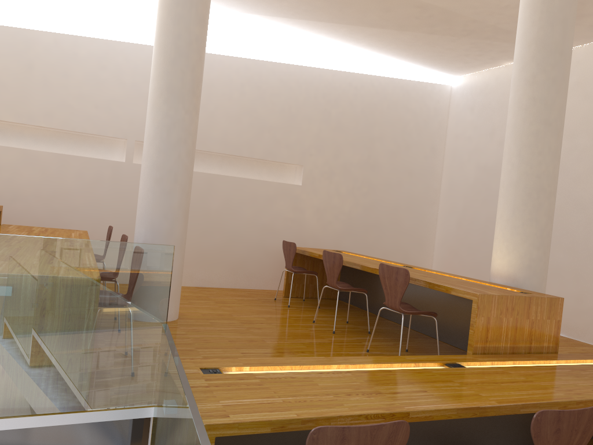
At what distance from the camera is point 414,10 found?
208 inches

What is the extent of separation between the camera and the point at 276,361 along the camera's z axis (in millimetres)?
2610

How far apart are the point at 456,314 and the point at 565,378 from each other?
5.15 ft

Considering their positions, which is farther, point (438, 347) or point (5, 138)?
point (5, 138)

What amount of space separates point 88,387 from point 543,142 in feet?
11.7

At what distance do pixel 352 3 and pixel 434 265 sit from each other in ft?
12.9

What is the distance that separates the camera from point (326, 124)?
6.79m

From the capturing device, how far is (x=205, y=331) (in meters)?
4.02

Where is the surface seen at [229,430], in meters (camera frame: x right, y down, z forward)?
(-0.24, 0.73, 1.80)

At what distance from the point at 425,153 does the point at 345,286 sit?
338cm

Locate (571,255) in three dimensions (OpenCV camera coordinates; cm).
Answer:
(295, 35, 549)

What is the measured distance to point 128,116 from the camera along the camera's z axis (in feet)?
19.0

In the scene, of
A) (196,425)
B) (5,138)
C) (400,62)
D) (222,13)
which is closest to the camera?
(196,425)

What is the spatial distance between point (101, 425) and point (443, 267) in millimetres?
5704

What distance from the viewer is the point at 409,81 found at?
286 inches

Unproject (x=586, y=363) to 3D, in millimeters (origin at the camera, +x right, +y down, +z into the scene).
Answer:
(1927, 932, 3407)

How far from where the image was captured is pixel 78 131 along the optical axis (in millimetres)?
5611

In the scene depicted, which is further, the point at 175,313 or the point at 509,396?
the point at 175,313

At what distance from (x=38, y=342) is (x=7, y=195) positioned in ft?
12.4

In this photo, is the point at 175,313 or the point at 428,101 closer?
the point at 175,313

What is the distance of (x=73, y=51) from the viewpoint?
5552 millimetres

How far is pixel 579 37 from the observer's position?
214 inches

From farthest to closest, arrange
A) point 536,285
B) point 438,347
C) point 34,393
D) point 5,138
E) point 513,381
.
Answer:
1. point 5,138
2. point 536,285
3. point 438,347
4. point 513,381
5. point 34,393
